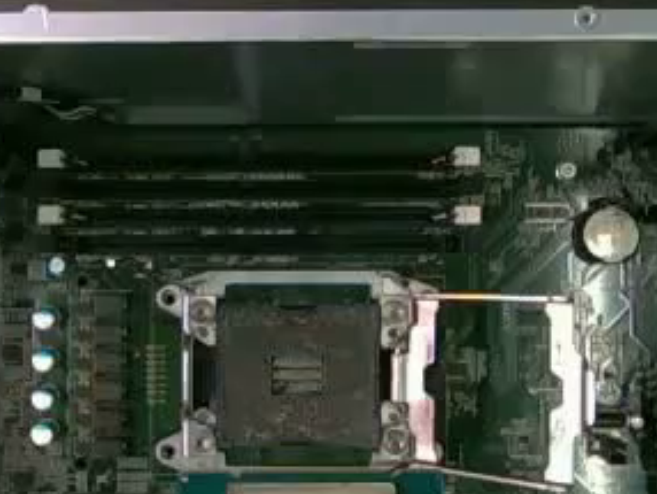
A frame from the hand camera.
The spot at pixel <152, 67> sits 0.269 metres from the camera.
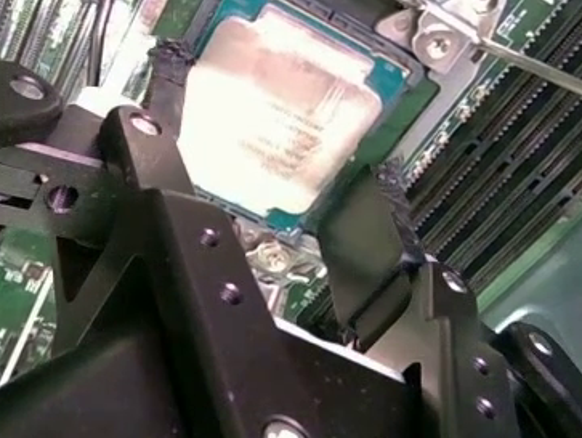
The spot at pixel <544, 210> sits 0.175 metres from the camera.
